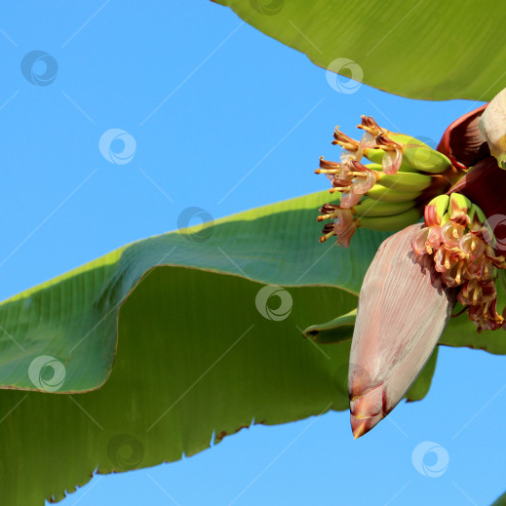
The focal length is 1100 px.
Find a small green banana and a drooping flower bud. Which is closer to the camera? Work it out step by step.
Small green banana: pixel (391, 221), depth ≈ 119.1 cm
Drooping flower bud: pixel (394, 329), depth ≈ 97.9 cm
Depths: 97.9 < 119.1
Closer: drooping flower bud
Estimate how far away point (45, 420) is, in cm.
154.2
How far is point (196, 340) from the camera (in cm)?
156.6
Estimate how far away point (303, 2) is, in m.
1.529
